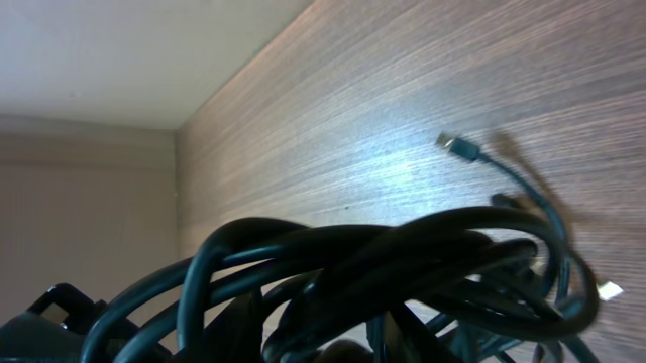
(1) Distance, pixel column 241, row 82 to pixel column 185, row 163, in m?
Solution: Roughly 0.364 m.
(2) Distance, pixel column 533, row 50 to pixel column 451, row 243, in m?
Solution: Roughly 0.219 m.
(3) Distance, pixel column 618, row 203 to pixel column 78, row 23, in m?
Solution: Roughly 0.614 m.
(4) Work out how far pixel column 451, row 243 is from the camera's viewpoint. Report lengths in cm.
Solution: Roughly 8.7 cm.
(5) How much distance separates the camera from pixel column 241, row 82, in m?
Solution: Roughly 0.601 m.
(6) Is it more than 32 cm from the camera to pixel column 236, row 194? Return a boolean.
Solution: True
